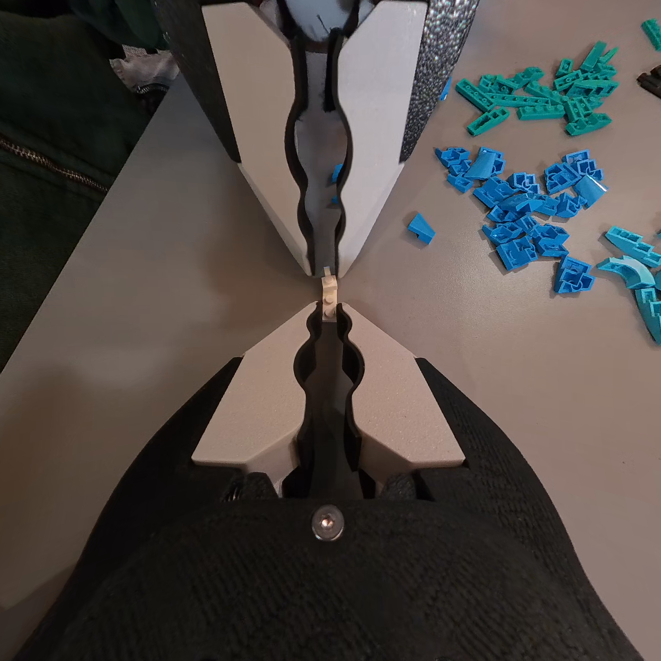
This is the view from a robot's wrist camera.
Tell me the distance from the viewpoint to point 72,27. 16.5 cm
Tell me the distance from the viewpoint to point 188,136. 19.0 cm
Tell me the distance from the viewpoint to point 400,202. 17.8 cm
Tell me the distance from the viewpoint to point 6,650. 11.1 cm
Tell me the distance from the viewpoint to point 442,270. 16.5 cm
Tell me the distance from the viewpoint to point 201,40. 8.5 cm
